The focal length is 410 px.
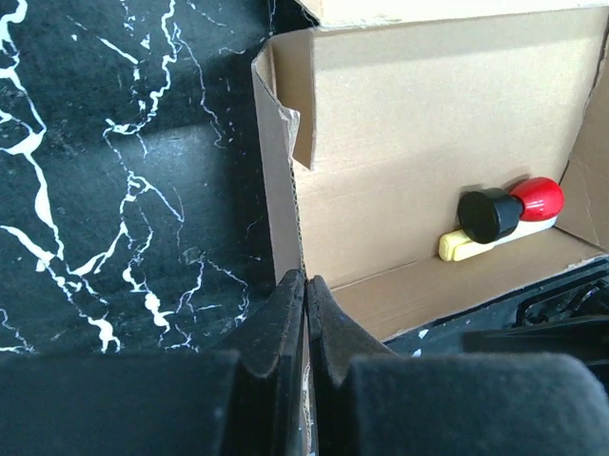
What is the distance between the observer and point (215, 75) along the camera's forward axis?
0.212 meters

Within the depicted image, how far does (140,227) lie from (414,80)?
0.607 feet

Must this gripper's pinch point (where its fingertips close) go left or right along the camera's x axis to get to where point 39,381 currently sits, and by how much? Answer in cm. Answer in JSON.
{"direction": "left", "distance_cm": 2.1}

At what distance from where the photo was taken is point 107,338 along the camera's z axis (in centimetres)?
26.5

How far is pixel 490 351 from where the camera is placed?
0.232 metres

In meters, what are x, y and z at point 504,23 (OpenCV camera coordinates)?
(0.125, -0.127, 0.252)

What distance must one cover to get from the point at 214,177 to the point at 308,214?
66mm

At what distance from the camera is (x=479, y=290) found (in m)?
0.307

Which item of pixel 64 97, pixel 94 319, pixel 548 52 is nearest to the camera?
pixel 64 97

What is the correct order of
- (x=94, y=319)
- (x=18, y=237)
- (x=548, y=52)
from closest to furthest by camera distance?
(x=18, y=237)
(x=94, y=319)
(x=548, y=52)

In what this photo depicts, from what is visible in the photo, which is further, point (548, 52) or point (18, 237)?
point (548, 52)

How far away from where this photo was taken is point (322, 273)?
0.975ft

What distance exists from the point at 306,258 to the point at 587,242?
249 millimetres

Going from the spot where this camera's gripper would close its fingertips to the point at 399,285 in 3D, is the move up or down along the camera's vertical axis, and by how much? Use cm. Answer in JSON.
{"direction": "down", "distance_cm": 2.5}

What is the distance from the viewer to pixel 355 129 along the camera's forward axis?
253 mm

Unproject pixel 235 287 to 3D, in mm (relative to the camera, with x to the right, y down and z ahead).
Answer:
(-47, 41, 283)

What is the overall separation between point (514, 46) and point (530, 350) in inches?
7.52

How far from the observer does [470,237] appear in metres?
0.317

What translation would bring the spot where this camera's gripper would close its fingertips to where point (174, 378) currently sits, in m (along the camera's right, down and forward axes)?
(-0.010, -0.007, -0.117)

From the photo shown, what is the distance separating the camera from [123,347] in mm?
273

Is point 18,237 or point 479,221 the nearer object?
point 18,237

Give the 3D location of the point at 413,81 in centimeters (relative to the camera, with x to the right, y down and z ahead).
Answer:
(6.7, -8.9, 25.0)

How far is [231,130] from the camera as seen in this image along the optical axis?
0.751 ft

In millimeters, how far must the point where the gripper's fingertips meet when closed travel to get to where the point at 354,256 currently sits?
157

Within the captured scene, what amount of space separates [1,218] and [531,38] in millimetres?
329

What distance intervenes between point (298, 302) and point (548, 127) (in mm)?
293

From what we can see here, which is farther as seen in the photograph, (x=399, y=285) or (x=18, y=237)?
(x=399, y=285)
